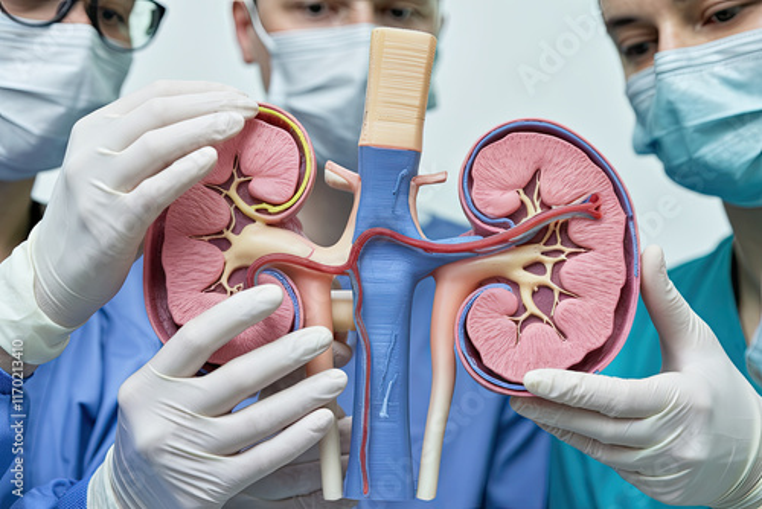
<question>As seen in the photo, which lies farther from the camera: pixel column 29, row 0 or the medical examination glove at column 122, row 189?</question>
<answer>Pixel column 29, row 0</answer>
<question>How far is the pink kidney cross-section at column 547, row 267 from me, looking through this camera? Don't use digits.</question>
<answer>Seventy-two centimetres</answer>
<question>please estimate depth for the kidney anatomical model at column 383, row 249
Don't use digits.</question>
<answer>Seventy-three centimetres</answer>
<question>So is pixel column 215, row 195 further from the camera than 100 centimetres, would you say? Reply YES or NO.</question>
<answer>NO</answer>
